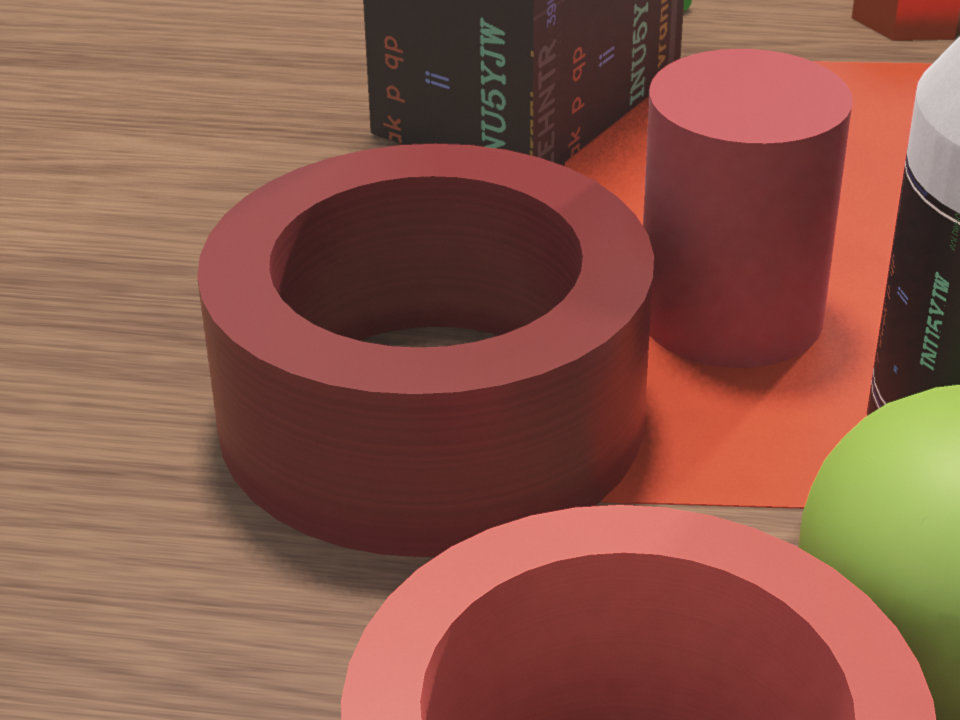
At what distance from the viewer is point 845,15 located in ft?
2.082

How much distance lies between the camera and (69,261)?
50.7 cm

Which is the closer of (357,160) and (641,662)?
(641,662)

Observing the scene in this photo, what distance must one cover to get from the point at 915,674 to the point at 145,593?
0.581ft

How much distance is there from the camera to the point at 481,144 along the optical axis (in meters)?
0.538

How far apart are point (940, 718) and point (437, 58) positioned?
27.1 cm

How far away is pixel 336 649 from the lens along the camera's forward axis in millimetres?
379

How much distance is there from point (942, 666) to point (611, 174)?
0.249 meters

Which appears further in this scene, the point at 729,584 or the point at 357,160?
the point at 357,160

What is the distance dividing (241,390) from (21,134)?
21.3cm

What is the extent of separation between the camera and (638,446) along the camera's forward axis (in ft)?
1.413

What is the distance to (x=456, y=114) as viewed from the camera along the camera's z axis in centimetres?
53.8

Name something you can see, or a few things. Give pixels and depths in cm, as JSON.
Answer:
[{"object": "cylinder", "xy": [743, 203], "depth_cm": 43.0}]

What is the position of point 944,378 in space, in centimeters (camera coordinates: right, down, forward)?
(10.2, 0.4, 37.8)

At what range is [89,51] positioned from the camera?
618 millimetres

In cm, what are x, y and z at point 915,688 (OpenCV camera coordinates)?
(7.7, 5.8, 30.4)

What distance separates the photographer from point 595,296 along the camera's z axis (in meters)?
0.403

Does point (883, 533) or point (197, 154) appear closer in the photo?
point (883, 533)
